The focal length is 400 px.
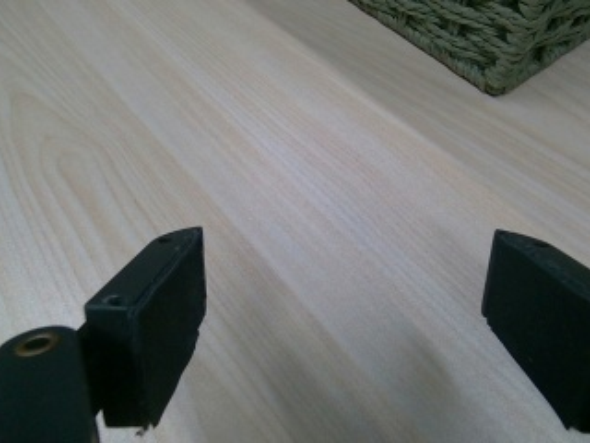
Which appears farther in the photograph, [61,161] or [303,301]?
[61,161]

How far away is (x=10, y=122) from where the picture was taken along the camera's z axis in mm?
185

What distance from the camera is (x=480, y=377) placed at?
0.386 feet

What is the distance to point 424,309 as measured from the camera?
130mm

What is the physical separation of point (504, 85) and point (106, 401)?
0.602 feet

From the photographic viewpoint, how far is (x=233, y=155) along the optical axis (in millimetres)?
167

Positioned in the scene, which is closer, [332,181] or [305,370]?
[305,370]

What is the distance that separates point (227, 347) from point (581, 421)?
0.305ft

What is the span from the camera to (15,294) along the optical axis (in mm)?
142

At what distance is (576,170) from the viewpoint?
0.15 m

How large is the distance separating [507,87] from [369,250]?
0.333 feet

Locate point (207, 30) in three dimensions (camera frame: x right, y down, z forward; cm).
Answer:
(-4.6, -10.1, 21.3)

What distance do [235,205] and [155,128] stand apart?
5.7 cm

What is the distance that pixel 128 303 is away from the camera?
0.206 feet

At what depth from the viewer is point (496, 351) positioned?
0.12m

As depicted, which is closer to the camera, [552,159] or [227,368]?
[227,368]

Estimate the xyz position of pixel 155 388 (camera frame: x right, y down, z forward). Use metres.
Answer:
(-0.024, 0.028, 0.069)
